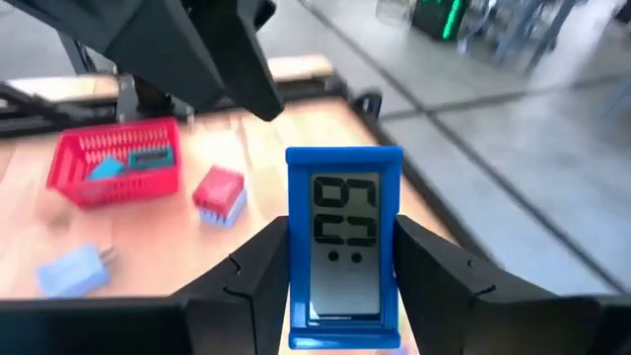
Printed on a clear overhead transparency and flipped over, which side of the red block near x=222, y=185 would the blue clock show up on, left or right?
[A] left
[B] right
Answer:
[A] left
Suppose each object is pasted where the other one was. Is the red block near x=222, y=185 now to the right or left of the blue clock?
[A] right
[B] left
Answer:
[A] right
